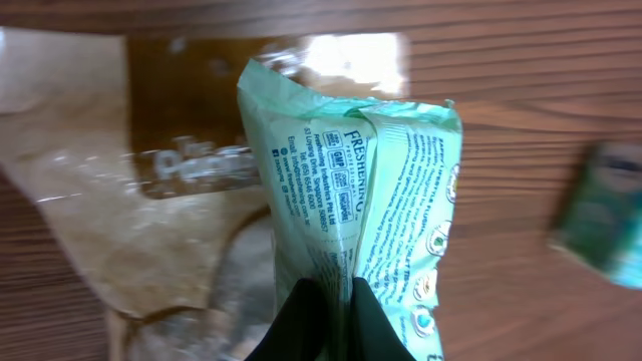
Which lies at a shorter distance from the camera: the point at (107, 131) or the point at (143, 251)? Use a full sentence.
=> Of the point at (143, 251) and the point at (107, 131), the one nearer the lens is the point at (107, 131).
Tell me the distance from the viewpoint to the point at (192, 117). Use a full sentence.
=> In camera coordinates, the point at (192, 117) has a depth of 13.6 cm.
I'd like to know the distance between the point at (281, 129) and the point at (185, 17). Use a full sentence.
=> The direct distance between the point at (281, 129) and the point at (185, 17) works out to 7.1 cm.
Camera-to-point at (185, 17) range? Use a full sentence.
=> The point at (185, 17) is at a depth of 12.4 cm.
